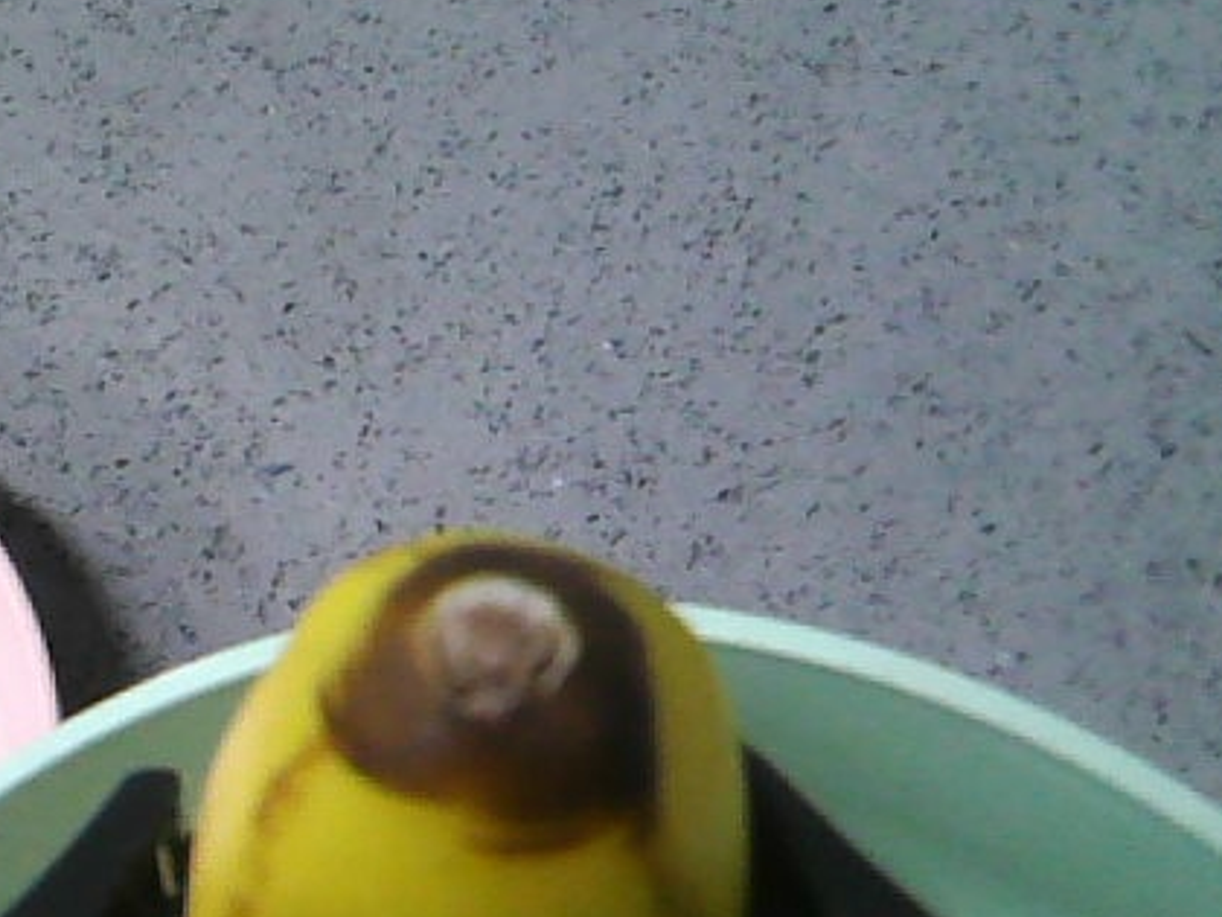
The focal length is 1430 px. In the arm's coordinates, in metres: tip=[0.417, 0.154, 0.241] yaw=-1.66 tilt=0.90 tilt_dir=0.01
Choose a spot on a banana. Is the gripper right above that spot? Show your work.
Banana: at (469, 868)
Where the gripper would land: (455, 872)
Gap right in the picture ≈ 0.005 m
Gap up in the picture ≈ -0.011 m
Picture right, in the arm's axes = (cos(yaw), sin(yaw)) = (cos(-1.66), sin(-1.66)) = (-0.089, -0.996)
Picture up, in the arm's axes = (-sin(yaw), cos(yaw)) = (0.996, -0.089)
Move = gap right · picture right + gap up · picture up = 0.005 · (-0.089, -0.996) + (-0.011) · (0.996, -0.089) = (-0.011, -0.004) m
Goal = tip + move = (0.417, 0.154) + (-0.011, -0.004) = (0.406, 0.150) m
Distance to move = √((-0.011)² + (-0.004)²) = 0.012 m
Lined up (within 0.02 m)? 0.012 < 0.02, so yes
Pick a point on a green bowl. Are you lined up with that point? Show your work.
Green bowl: at (1077, 868)
Where the gripper would land: (455, 872)
Gap right in the picture ≈ 0.058 m
Gap up in the picture ≈ 0.008 m
Picture right, in the arm's axes = (cos(yaw), sin(yaw)) = (cos(-1.66), sin(-1.66)) = (-0.089, -0.996)
Picture up, in the arm's axes = (-sin(yaw), cos(yaw)) = (0.996, -0.089)
Move = gap right · picture right + gap up · picture up = 0.058 · (-0.089, -0.996) + 0.008 · (0.996, -0.089) = (0.003, -0.058) m
Goal = tip + move = (0.417, 0.154) + (0.003, -0.058) = (0.420, 0.096) m
Distance to move = √(0.003² + (-0.058)²) = 0.058 m
Lined up (within 0.02 m)? 0.058 ≥ 0.02, so no
